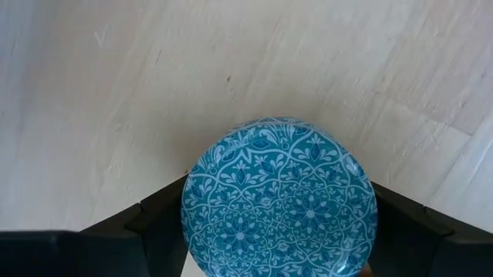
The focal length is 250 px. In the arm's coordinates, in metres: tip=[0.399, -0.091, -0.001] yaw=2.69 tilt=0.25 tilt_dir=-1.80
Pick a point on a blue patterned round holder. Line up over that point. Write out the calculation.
Blue patterned round holder: pixel (280, 203)
Going straight down, the gripper lands at: (271, 184)
Offset right in the image ≈ 0.001 m
Offset up in the image ≈ 0.005 m (measured parallel to the ground, though from here the point appears below the landing spot)
Image right, in the arm's axes = (cos(yaw), sin(yaw)) = (cos(2.69), sin(2.69)) = (-0.900, 0.436)
Image up, in the arm's axes = (-sin(yaw), cos(yaw)) = (-0.436, -0.900)
Move = offset right × image right + offset up × image up = 0.001 × (-0.900, 0.436) + 0.005 × (-0.436, -0.900) = (-0.003, -0.004) m
Target = tip + move = (0.399, -0.091) + (-0.003, -0.004) = (0.396, -0.095) m
Distance to move = √((-0.003)² + (-0.004)²) = 0.005 m
Lined up before the move (within 0.02 m)? 0.005 < 0.02, so yes
